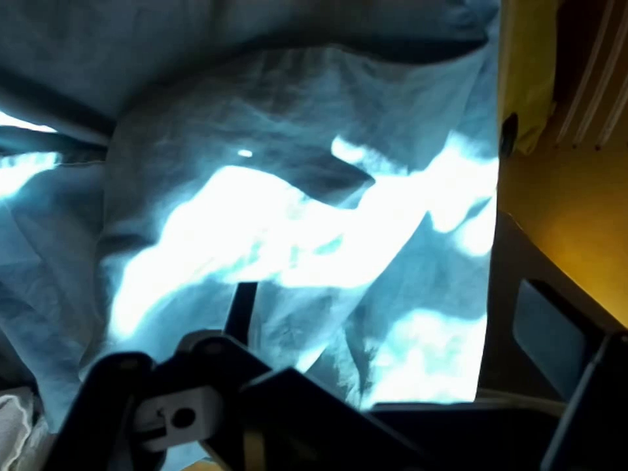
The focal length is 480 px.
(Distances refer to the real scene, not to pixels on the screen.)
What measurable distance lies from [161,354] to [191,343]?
13.6cm

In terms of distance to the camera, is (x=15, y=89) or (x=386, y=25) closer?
(x=386, y=25)

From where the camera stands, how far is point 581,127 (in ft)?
1.38

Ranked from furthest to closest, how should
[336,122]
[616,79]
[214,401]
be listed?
[616,79], [336,122], [214,401]

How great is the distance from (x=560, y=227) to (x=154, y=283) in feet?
1.01

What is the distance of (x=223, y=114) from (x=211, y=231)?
0.06 m

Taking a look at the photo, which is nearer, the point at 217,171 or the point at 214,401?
the point at 214,401

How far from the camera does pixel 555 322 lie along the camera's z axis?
138mm

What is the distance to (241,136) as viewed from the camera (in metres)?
0.23

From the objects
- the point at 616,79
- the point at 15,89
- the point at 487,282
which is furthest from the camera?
the point at 616,79

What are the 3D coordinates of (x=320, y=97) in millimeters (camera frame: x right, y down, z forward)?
(3, -62, 216)

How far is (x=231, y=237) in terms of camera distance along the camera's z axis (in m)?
0.24

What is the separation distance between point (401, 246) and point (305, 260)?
0.171ft

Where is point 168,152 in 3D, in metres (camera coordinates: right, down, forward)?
(-0.072, -0.041, 0.234)

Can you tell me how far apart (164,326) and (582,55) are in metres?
0.43

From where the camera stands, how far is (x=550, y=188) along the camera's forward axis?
0.43 metres

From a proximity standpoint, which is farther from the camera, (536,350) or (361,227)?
(361,227)

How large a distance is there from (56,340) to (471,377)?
0.871ft

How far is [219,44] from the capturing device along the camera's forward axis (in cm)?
24.6

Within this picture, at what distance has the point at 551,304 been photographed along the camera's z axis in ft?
0.46

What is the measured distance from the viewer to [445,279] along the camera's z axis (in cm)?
25.2

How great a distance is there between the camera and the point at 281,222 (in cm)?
23.9

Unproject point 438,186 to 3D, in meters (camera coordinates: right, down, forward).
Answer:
(0.062, -0.024, 0.240)
